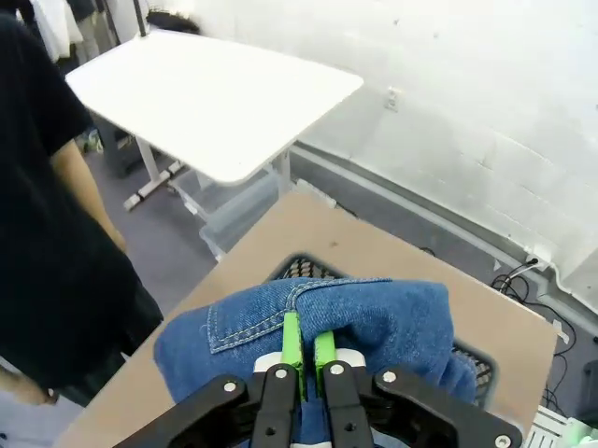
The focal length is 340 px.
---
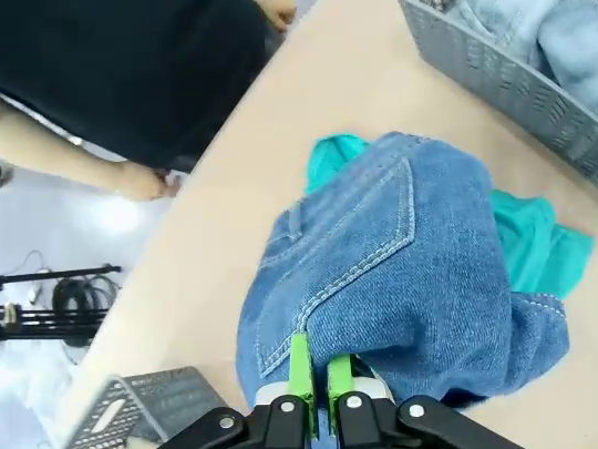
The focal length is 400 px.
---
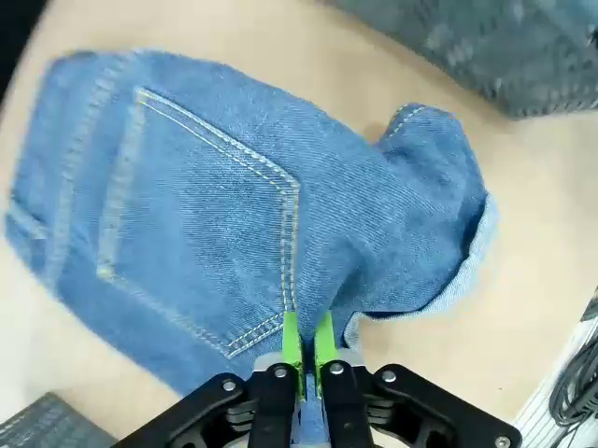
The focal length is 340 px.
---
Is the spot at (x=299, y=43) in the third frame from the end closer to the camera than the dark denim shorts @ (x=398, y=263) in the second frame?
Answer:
no
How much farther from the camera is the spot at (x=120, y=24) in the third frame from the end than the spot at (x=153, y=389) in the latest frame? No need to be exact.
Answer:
175 centimetres
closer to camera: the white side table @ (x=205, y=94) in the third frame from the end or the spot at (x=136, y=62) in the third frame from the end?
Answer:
the white side table @ (x=205, y=94) in the third frame from the end
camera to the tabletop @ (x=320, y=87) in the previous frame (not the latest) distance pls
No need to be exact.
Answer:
44 centimetres
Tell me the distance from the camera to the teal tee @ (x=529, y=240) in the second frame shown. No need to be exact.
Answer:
29 centimetres
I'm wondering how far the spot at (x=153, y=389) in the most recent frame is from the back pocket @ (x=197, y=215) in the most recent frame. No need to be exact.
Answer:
20 centimetres
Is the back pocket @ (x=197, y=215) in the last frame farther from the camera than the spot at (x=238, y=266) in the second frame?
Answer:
no
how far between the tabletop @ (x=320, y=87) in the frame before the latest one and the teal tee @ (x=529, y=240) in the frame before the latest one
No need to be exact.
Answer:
28 centimetres
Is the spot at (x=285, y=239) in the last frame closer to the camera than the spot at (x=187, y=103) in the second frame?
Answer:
yes
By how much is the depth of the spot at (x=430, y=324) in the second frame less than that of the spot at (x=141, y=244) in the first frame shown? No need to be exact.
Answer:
149 centimetres
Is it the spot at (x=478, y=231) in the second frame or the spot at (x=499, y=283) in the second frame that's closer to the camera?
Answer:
the spot at (x=499, y=283) in the second frame
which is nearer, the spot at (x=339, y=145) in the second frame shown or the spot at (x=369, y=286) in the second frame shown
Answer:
the spot at (x=369, y=286) in the second frame shown
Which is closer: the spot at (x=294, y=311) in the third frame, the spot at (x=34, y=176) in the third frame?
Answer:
the spot at (x=294, y=311) in the third frame
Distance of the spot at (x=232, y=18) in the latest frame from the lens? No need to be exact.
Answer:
21 centimetres
